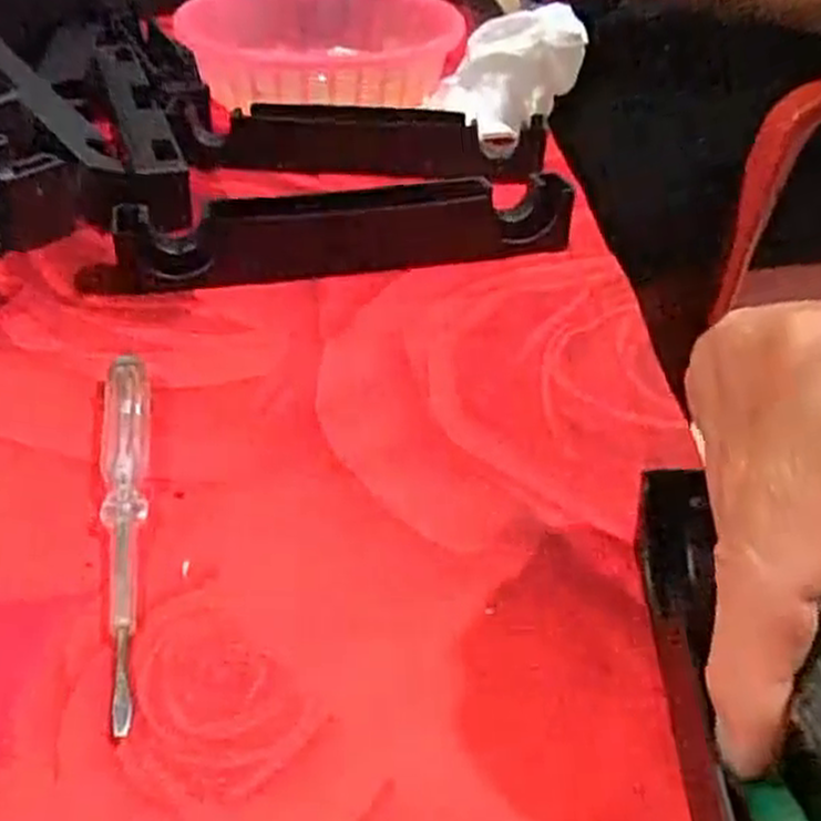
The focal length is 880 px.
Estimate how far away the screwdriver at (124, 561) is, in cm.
25.4
